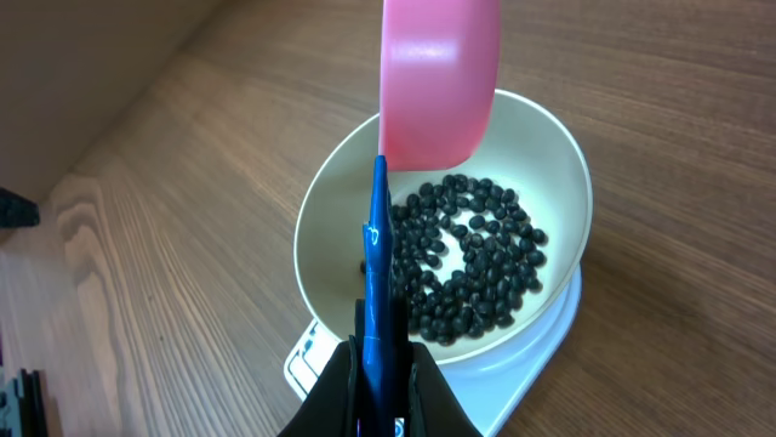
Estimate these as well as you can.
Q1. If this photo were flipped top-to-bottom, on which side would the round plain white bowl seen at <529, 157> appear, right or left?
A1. right

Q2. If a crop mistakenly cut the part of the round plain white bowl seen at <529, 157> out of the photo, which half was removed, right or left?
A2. right

